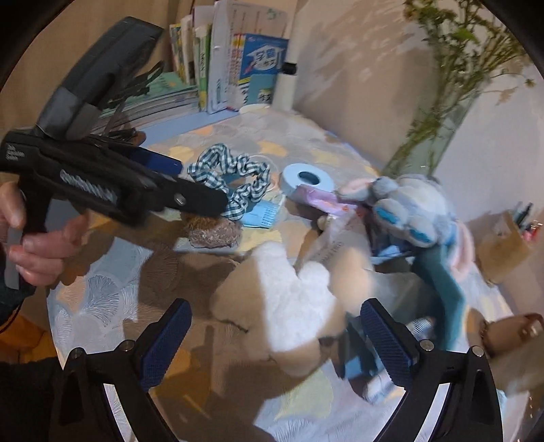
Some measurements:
1. Which of the two, point (169, 182) or point (95, 200), is further from the camera?
point (169, 182)
2. Could you estimate how far point (350, 203) is from the camera, in inches?
7.4
3. distance point (322, 273) and point (350, 203)
Answer in inches.
3.3
